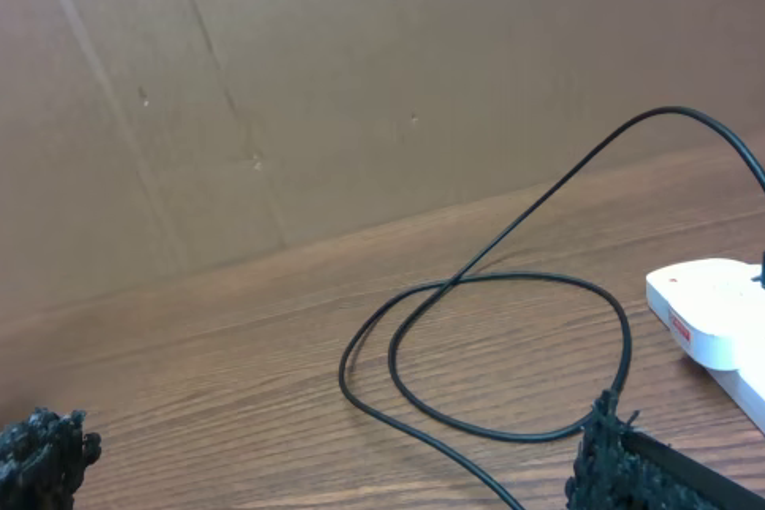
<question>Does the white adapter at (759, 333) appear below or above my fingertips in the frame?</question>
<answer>above</answer>
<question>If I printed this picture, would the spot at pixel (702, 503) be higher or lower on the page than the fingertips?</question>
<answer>lower</answer>
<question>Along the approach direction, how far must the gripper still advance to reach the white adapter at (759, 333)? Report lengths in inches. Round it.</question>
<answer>6</answer>
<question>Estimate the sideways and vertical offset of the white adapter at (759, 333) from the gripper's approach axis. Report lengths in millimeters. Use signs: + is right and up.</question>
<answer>216, -75</answer>
